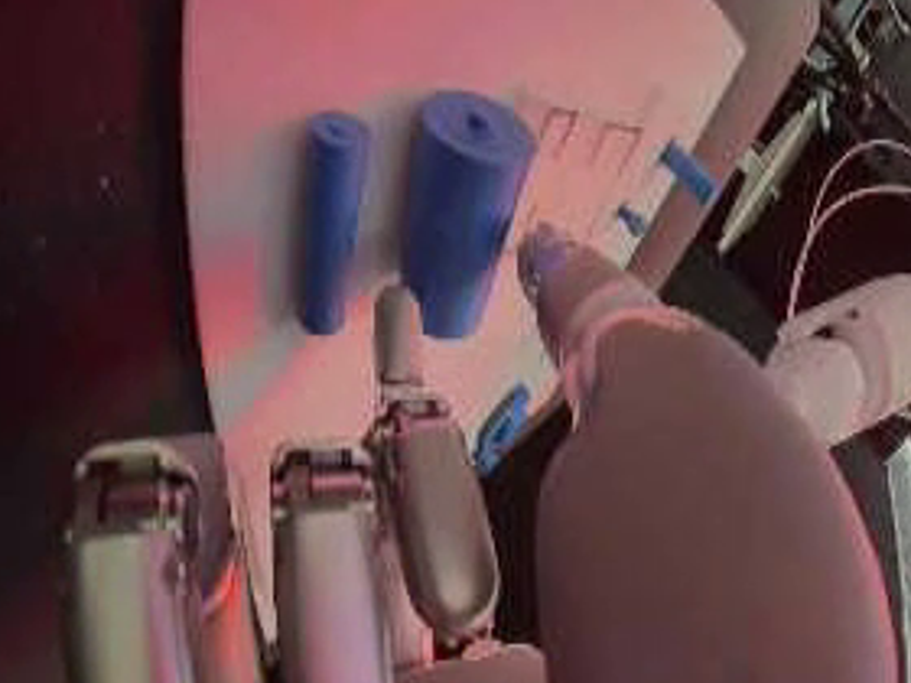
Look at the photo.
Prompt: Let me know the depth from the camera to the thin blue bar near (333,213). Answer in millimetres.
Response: 93 millimetres

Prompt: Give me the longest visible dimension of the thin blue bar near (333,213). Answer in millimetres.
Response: 47 millimetres

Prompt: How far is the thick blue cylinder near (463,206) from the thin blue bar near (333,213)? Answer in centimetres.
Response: 3.3 centimetres

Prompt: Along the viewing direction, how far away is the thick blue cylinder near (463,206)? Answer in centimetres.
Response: 10.7 centimetres

